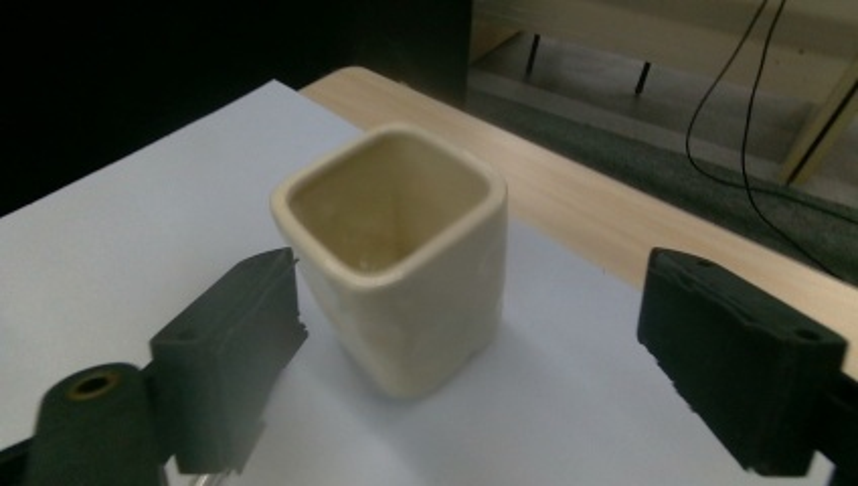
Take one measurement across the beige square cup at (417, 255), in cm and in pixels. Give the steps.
Physical size ≈ 12.1 cm
Opposite edges: (354, 142), (472, 353)
Apparent size = √((472 − 354)² + (353 − 142)²) = 242 px
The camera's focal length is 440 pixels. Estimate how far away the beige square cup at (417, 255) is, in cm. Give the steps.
Depth = focal length × physical size / apparent size = 440 × 12.1 / 242 = 22.0 cm
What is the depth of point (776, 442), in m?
0.07
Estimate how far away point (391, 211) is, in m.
0.24
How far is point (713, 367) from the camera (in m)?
0.08
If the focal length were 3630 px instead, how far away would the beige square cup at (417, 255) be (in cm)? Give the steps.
Depth = focal length × physical size / apparent size = 3630 × 12.1 / 242 = 181.5 cm
